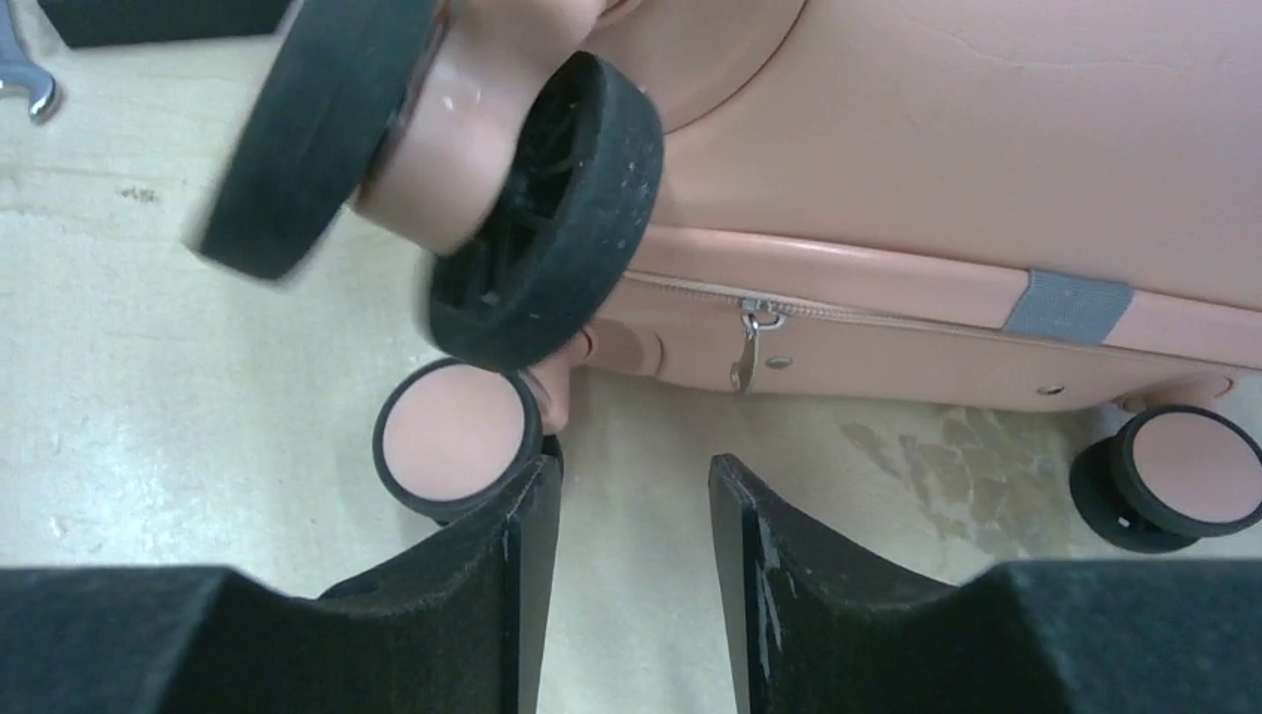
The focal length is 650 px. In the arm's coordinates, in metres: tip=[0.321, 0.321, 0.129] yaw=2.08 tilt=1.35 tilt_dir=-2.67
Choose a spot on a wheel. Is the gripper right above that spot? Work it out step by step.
Wheel: at (523, 283)
Going straight down, the gripper lands at: (578, 583)
Offset right in the image ≈ -0.028 m
Offset up in the image ≈ 0.004 m
Image right, in the arm's axes = (cos(yaw), sin(yaw)) = (cos(2.08), sin(2.08)) = (-0.487, 0.873)
Image up, in the arm's axes = (-sin(yaw), cos(yaw)) = (-0.873, -0.487)
Move = offset right × image right + offset up × image up = -0.028 × (-0.487, 0.873) + 0.004 × (-0.873, -0.487) = (0.010, -0.026) m
Target = tip + move = (0.321, 0.321) + (0.010, -0.026) = (0.331, 0.295) m
Length of the move = √(0.010² + (-0.026)²) = 0.028 m
Lined up (within 0.02 m)? 0.028 ≥ 0.02, so no
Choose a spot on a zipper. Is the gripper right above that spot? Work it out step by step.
Zipper: at (768, 308)
Going straight down, the gripper lands at: (578, 583)
Offset right in the image ≈ 0.033 m
Offset up in the image ≈ 0.045 m
Image right, in the arm's axes = (cos(yaw), sin(yaw)) = (cos(2.08), sin(2.08)) = (-0.487, 0.873)
Image up, in the arm's axes = (-sin(yaw), cos(yaw)) = (-0.873, -0.487)
Move = offset right × image right + offset up × image up = 0.033 × (-0.487, 0.873) + 0.045 × (-0.873, -0.487) = (-0.055, 0.007) m
Target = tip + move = (0.321, 0.321) + (-0.055, 0.007) = (0.266, 0.328) m
Length of the move = √((-0.055)² + 0.007²) = 0.055 m
Lined up (within 0.02 m)? 0.055 ≥ 0.02, so no
